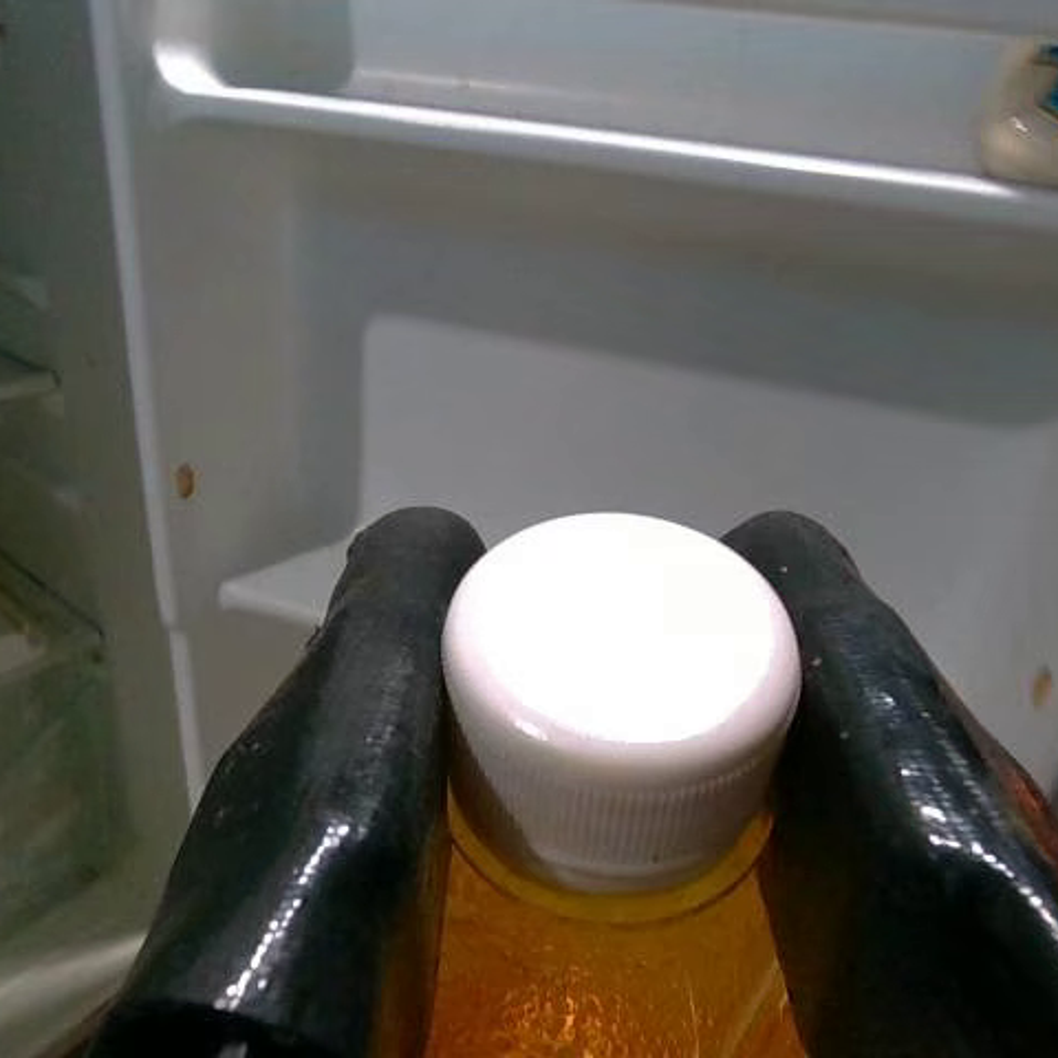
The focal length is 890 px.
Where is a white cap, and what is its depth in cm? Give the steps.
Position in the image: (622, 671)
Endpoints: (621, 514), (621, 891)
Span in pixels = 891 - 514 = 377 px
True span ≈ 3.0 cm
Depth = focal length × true span / span in pixels = 890 × 3.0 / 377 = 7.1 cm
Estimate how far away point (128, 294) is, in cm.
32.4
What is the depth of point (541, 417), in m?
0.375
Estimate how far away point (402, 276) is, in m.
0.371
